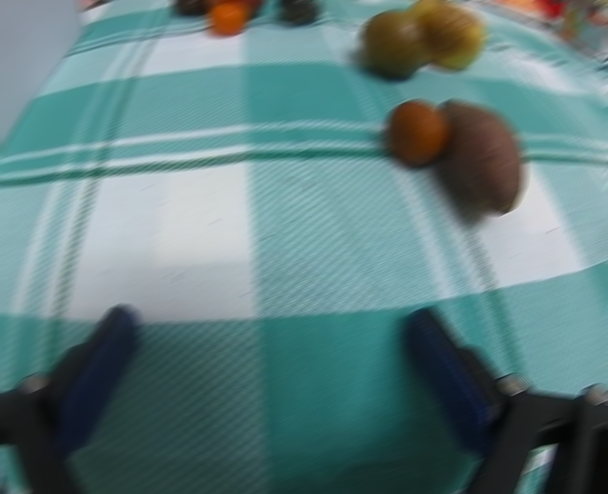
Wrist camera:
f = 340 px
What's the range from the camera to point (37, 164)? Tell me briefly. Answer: 5.9 inches, roughly.
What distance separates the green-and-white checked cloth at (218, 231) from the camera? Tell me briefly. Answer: Depth: 5.3 inches.
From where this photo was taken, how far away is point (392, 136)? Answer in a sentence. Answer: I'd estimate 6.2 inches.
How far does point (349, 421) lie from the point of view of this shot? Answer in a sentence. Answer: The camera is 3.9 inches from point (349, 421).
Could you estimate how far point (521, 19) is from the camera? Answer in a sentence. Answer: I'd estimate 15.5 inches.
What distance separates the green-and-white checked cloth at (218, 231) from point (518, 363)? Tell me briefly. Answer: Roughly 5.2 inches.
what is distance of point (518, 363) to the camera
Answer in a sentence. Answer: The camera is 4.3 inches from point (518, 363).
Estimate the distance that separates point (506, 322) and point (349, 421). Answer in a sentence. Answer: It's about 2.9 inches.
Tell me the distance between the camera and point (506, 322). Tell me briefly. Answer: Roughly 4.7 inches from the viewpoint.
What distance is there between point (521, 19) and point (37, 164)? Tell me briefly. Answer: 26.0 inches or so.
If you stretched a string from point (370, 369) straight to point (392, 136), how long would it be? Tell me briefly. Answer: 4.2 inches
